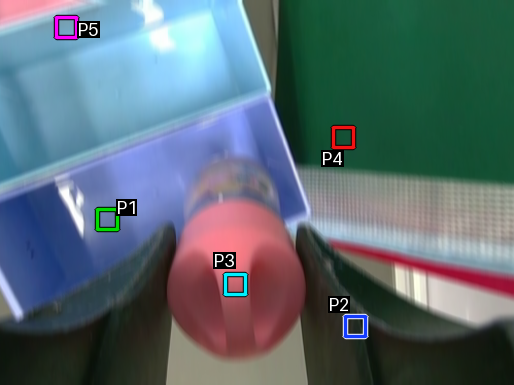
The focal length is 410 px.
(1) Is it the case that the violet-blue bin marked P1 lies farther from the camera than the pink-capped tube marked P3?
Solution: Yes.
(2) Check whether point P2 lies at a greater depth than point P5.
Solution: No.
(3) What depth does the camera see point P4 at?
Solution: Approximately 203mm.
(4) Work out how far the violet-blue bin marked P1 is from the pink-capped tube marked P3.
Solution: Approximately 197mm.
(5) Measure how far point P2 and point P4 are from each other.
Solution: Approximately 145mm.
